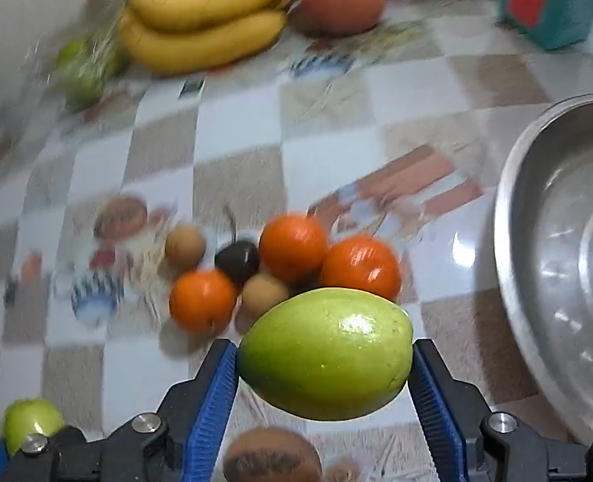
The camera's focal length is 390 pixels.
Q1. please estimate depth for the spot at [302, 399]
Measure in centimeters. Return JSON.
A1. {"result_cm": 10.0}

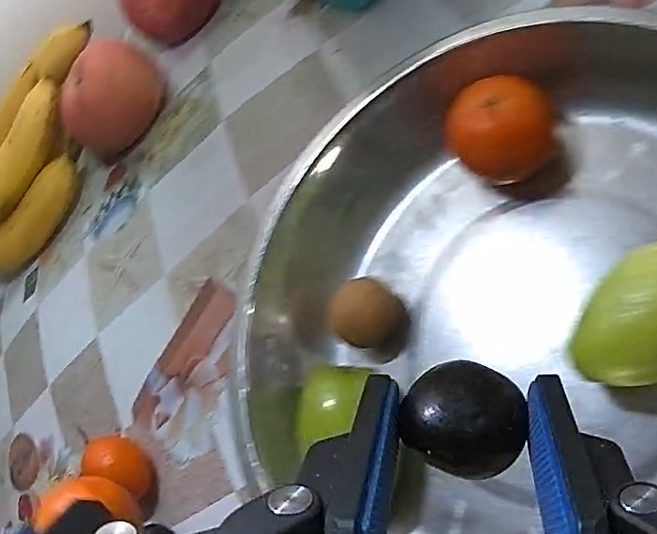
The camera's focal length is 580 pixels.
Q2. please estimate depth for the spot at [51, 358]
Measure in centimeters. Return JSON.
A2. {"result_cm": 35.9}

